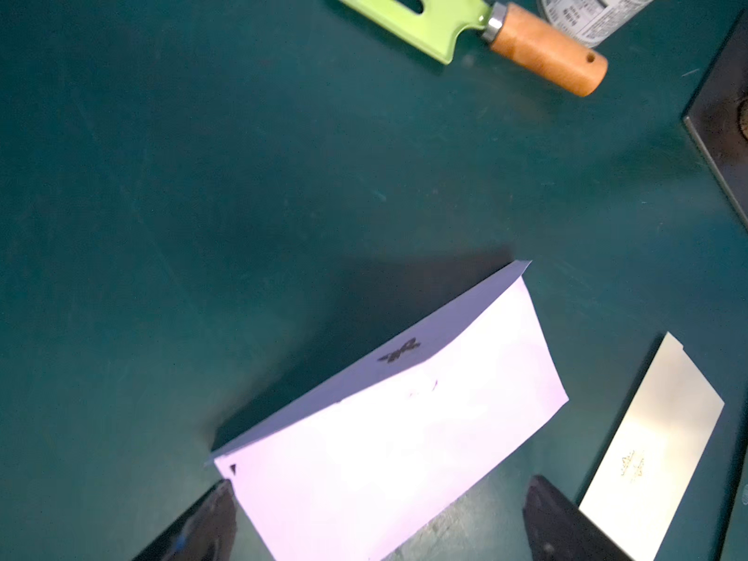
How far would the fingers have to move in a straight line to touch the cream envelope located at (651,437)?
About 30.1 cm.
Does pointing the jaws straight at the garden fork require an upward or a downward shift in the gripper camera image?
Up.
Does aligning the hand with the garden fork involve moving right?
Yes.
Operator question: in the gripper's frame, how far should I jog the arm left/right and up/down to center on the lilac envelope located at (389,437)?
0.5 cm right, 7.2 cm down.
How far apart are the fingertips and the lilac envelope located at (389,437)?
About 10.6 cm.
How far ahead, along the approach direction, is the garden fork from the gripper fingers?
About 17.7 cm.
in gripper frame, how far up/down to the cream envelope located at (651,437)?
13.5 cm down.
